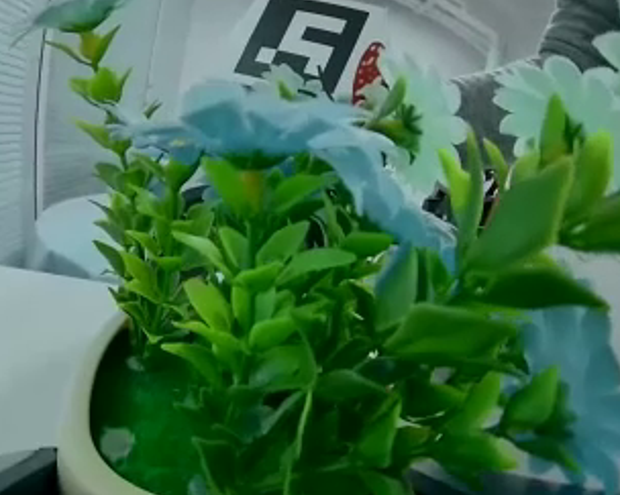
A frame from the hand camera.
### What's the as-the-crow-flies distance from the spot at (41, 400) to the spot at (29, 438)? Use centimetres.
3.0

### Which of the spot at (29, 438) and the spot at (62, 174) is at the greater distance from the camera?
spot at (62, 174)

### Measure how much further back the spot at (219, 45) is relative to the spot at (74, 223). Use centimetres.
203.5

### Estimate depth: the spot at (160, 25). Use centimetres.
148.9

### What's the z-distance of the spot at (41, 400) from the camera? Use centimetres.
11.8

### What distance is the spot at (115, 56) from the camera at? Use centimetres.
97.9

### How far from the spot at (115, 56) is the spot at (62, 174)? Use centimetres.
58.9

